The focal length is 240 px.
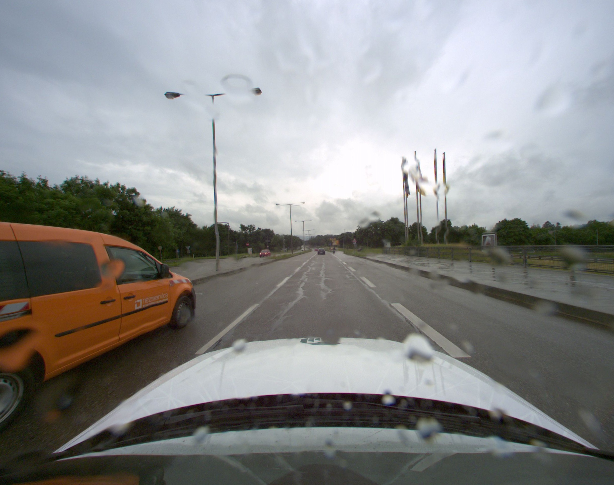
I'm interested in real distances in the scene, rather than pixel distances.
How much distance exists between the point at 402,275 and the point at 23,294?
41.3ft

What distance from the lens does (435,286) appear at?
878cm

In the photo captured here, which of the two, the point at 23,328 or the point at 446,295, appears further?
the point at 446,295

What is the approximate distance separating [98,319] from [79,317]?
234 millimetres

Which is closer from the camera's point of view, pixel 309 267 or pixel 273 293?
pixel 273 293

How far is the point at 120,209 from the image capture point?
26567 mm

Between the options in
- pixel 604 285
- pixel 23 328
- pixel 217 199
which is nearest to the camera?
pixel 23 328

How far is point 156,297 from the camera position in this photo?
3797 millimetres

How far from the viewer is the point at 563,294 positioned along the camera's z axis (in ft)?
18.3

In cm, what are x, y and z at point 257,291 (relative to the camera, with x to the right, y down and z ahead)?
(-166, 168, 833)

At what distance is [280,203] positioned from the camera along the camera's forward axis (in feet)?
156

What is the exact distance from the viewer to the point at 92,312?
2920mm

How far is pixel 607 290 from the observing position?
579 centimetres

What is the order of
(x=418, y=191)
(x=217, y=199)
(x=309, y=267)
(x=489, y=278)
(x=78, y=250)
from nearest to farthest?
1. (x=78, y=250)
2. (x=489, y=278)
3. (x=217, y=199)
4. (x=309, y=267)
5. (x=418, y=191)

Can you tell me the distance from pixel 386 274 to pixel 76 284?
12.4 m

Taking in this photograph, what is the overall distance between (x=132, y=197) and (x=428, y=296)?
34654 millimetres

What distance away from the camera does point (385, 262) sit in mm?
20366

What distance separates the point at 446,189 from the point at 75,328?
56226 millimetres

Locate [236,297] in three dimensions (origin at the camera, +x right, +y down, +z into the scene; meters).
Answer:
(-2.11, 1.66, 7.39)

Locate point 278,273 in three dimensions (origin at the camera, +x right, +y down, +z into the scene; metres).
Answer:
(-1.62, 1.79, 14.06)

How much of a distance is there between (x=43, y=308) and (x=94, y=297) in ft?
1.71

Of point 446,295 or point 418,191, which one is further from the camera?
point 418,191

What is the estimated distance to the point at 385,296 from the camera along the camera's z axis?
7.16 meters
